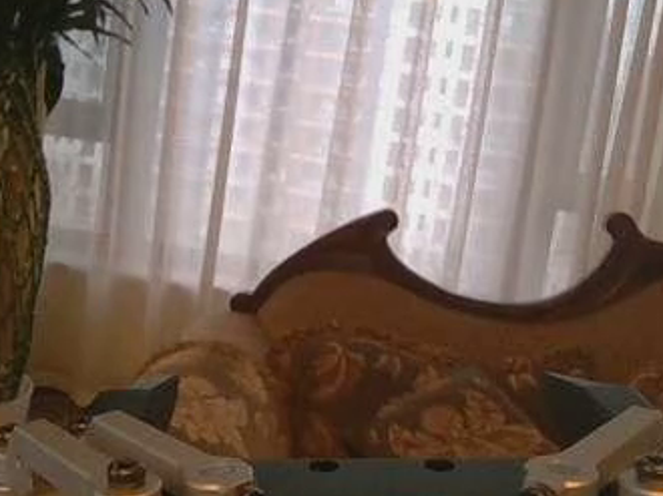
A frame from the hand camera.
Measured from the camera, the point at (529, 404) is 6 feet away.
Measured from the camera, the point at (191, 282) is 9 feet away.
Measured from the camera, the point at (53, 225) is 9 feet away.
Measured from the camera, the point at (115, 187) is 8 feet away.
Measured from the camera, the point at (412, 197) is 8 feet away.
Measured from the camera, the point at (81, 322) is 9 feet away.
